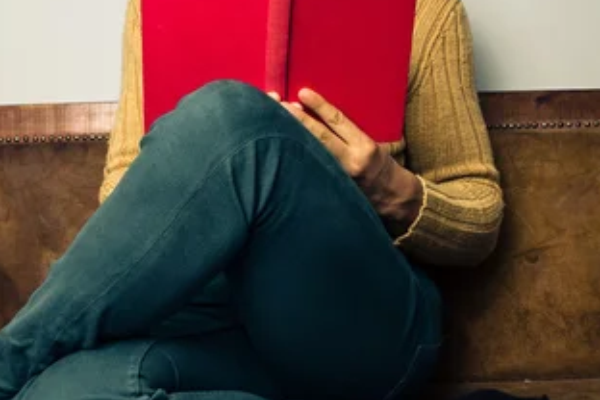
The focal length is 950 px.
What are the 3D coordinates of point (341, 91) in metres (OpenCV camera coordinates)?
(0.05, -0.14, 1.22)

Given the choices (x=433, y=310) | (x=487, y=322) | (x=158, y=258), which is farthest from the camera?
(x=487, y=322)

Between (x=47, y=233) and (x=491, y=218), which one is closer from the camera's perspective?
(x=491, y=218)

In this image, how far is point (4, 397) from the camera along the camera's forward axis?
1109mm

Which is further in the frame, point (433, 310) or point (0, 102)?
point (0, 102)

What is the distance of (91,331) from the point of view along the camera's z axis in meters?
1.05

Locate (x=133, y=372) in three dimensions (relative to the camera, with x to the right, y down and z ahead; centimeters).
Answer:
(-18, 19, 102)

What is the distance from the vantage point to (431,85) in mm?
1534

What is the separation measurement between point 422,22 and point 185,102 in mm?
624

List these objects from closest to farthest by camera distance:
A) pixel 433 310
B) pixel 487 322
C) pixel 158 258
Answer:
pixel 158 258
pixel 433 310
pixel 487 322

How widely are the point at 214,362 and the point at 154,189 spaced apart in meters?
0.25

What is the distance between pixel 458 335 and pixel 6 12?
1065mm

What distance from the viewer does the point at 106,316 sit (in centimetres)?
104

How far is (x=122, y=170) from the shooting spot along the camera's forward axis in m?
1.49

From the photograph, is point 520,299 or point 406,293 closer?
point 406,293

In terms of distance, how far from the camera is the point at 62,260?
41.7 inches

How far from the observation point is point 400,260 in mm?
1178

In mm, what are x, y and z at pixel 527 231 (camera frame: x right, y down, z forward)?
(393, 55, 1638)

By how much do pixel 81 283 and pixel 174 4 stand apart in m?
0.36

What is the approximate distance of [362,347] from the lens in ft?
3.78

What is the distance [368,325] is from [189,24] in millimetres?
427

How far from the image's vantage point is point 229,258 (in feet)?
3.42
